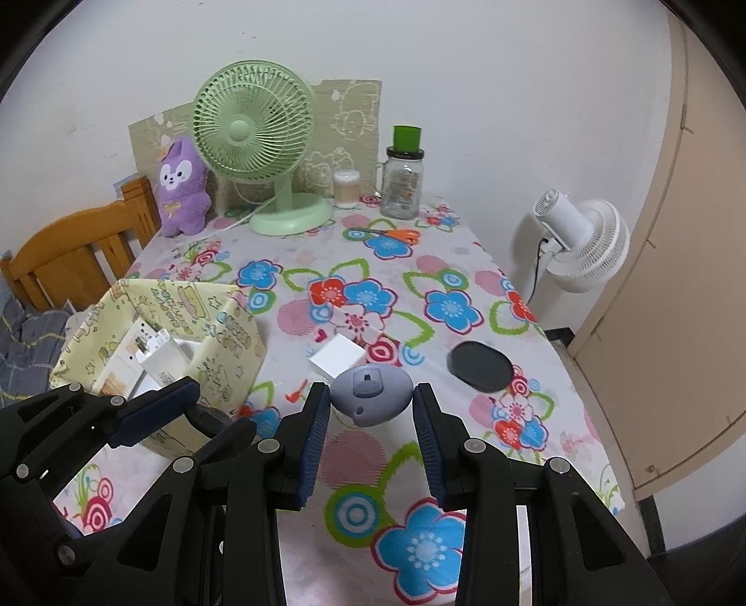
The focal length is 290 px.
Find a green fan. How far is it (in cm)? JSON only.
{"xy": [252, 119], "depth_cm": 30.6}
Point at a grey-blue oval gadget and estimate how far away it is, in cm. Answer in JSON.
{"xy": [371, 394], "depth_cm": 11.8}
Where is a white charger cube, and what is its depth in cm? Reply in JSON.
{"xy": [340, 354], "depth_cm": 28.3}
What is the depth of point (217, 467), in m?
0.070
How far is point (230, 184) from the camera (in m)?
0.556
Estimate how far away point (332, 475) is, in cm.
22.0
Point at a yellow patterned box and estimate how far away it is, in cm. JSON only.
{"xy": [203, 312], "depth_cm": 25.9}
